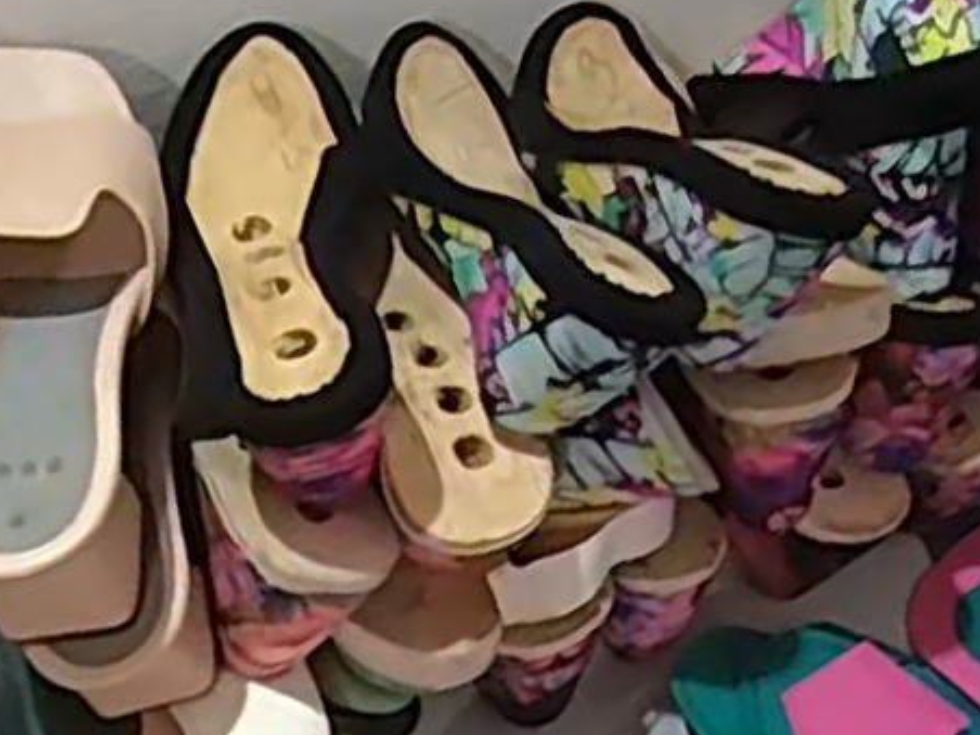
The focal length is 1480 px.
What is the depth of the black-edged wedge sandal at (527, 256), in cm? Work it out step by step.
Edge pixels: (364, 101), (634, 387)
Real size ≈ 15.3 cm
Size in the image = √((634 − 364)² + (387 − 101)²) = 393 px
Distance = focal length × real size ÷ size in the image = 1480 × 15.3 ÷ 393 = 57.6 cm
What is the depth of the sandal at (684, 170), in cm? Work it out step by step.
Edge pixels: (528, 40), (802, 290)
Real size ≈ 15.2 cm
Size in the image = √((802 − 528)² + (290 − 40)²) = 371 px
Distance = focal length × real size ÷ size in the image = 1480 × 15.2 ÷ 371 = 60.6 cm
